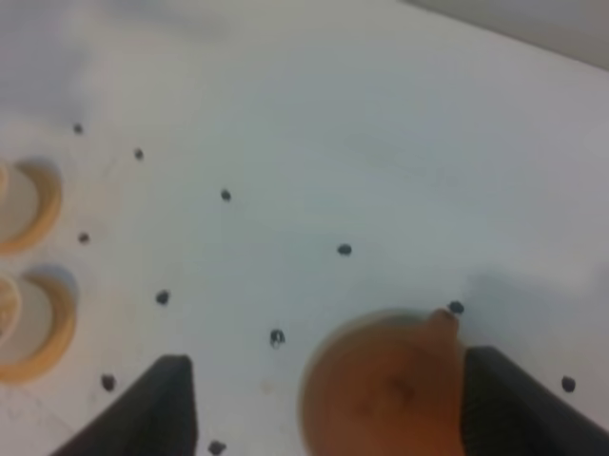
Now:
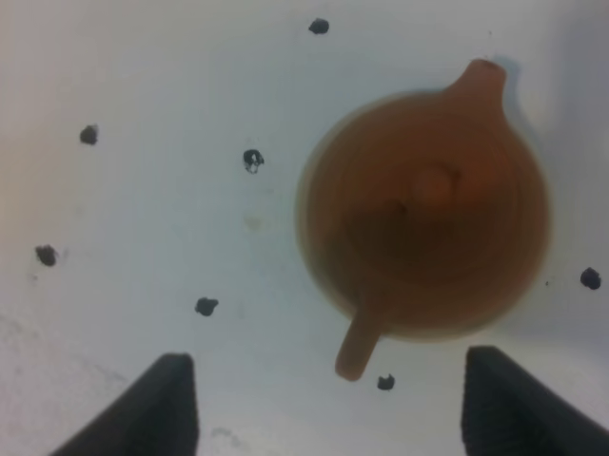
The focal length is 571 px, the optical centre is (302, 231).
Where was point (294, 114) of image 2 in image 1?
[314, 309]
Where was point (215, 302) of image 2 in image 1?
[224, 445]
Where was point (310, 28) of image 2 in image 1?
[338, 250]
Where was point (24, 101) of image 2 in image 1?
[123, 261]
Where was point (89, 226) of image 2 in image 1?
[145, 365]
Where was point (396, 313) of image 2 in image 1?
out of view
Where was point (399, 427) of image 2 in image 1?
out of view
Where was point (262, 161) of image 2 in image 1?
[283, 340]
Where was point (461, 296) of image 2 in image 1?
out of view
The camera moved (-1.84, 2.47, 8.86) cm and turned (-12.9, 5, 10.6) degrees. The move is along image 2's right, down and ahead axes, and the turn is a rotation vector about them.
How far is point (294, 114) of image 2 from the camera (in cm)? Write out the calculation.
In image 1: (314, 309)
Lens distortion: small
Corrected for the turn = (314, 309) rotated by (12.9, -5, -10.6) degrees = (266, 182)
Parallax in y = 182 - 114 = 68 px
Pixels from centre = 182 - 231 = -49 px
Depth = (focal length * move down - pixels from centre * move ahead) / parallax = (571 * 2.47 - (-49) * 8.86) / 68 = (1410.37 - (-434.14)) / 68 = 1844.51 / 68 = 27.1 cm
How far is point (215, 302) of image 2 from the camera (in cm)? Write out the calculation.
In image 1: (224, 445)
Lens distortion: small
Corrected for the turn = (224, 445) rotated by (12.9, -5, -10.6) degrees = (206, 324)
Parallax in y = 324 - 302 = 22 px
Pixels from centre = 324 - 231 = 93 px
Depth = (focal length * move down - pixels from centre * move ahead) / parallax = (571 * 2.47 - 93 * 8.86) / 22 = (1410.37 - 823.98) / 22 = 586.39 / 22 = 26.7 cm
